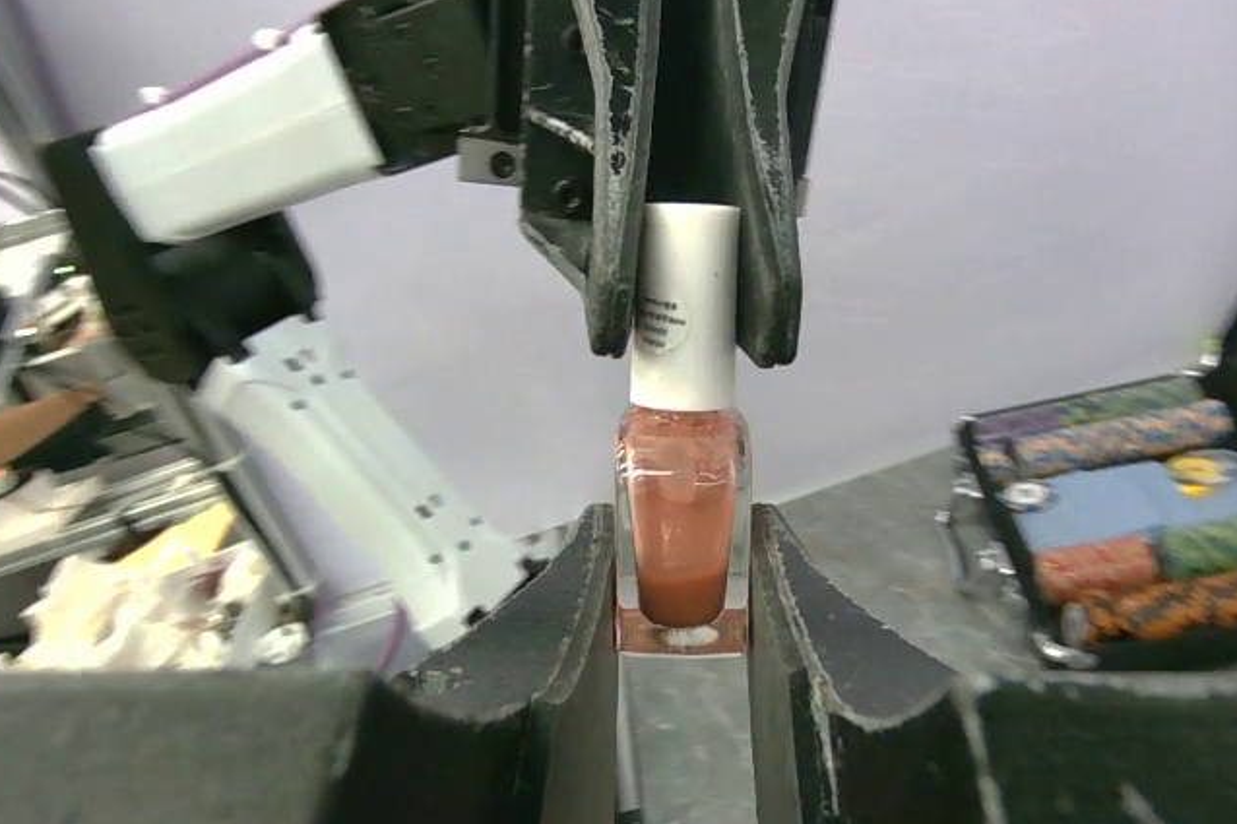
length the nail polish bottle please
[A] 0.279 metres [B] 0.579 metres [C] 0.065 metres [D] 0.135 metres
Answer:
C
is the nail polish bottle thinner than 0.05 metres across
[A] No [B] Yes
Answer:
B
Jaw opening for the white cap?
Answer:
0.014 metres.
